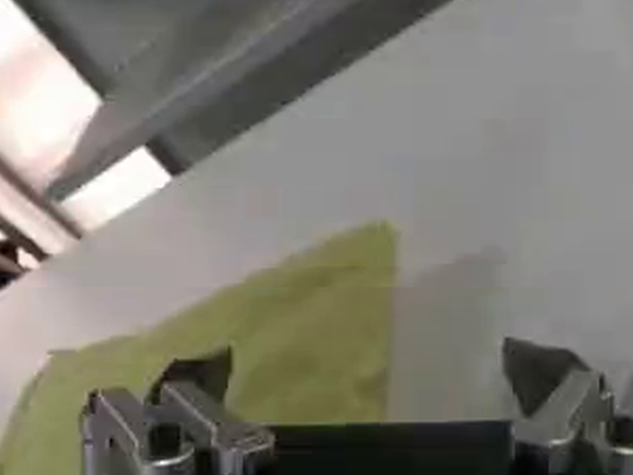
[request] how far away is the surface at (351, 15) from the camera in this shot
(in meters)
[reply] That's 1.316 meters.
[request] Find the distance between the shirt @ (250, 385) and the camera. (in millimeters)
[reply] The depth is 313 millimeters.
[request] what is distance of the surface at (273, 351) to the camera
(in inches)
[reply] About 12.6 inches.
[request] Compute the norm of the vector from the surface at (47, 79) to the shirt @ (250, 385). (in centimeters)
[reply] 170.9 centimeters or so.
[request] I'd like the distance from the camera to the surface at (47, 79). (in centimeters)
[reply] It's roughly 181.7 centimeters from the lens.
